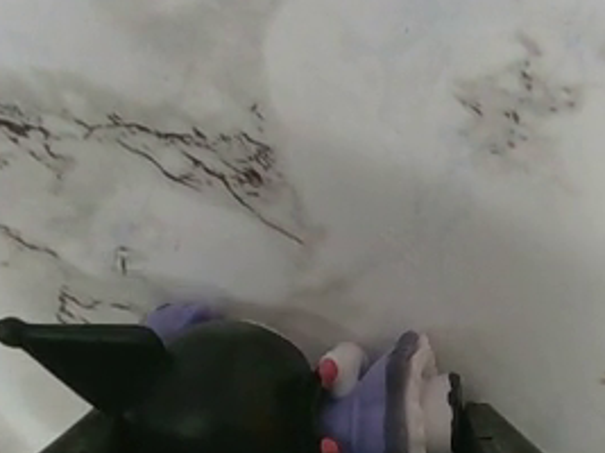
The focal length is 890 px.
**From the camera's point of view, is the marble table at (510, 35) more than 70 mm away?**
Yes

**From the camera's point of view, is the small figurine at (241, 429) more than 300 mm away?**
No

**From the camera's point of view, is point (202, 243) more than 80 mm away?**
Yes

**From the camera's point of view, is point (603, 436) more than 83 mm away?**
Yes

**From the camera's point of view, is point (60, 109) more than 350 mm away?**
No

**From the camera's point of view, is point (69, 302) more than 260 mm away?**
No

